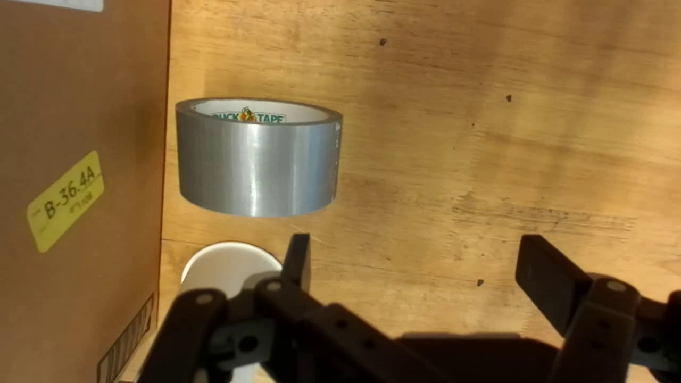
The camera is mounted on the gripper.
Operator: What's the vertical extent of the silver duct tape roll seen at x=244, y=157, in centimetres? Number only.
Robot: 9.4
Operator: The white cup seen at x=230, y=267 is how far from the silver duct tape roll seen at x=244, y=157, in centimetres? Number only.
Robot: 13.7
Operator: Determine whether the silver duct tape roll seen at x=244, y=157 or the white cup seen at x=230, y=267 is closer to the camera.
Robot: silver duct tape roll
